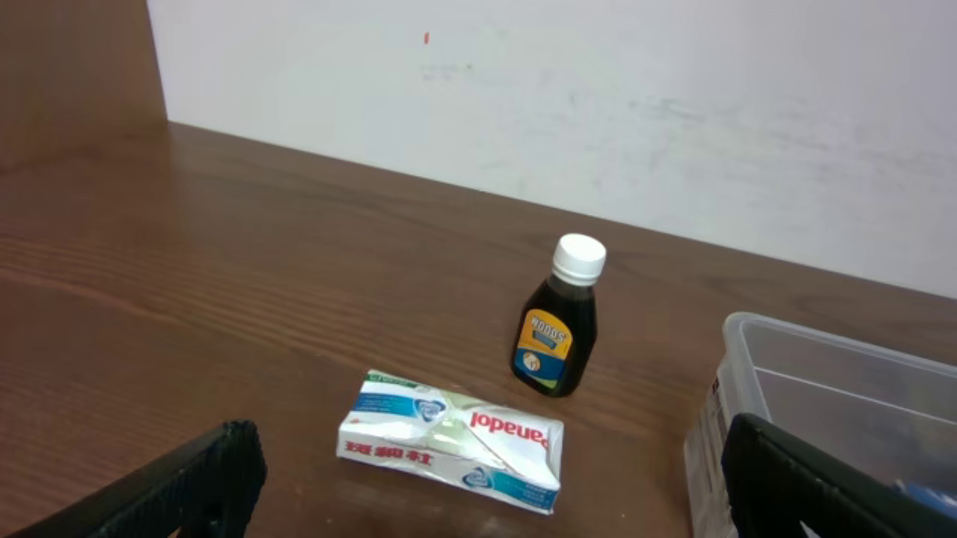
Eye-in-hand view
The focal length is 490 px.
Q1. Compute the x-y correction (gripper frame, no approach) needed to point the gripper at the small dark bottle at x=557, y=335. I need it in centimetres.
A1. 4.8 right, 10.4 down

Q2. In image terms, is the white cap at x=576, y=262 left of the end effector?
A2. no

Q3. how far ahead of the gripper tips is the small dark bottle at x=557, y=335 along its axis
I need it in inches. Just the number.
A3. 7.6

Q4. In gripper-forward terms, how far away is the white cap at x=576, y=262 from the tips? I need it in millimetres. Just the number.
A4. 192

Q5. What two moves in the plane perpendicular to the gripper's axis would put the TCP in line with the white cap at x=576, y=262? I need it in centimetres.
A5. 5.6 right, 5.1 down

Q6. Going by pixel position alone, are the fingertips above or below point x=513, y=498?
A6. above

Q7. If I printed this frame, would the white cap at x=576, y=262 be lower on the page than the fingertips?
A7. no

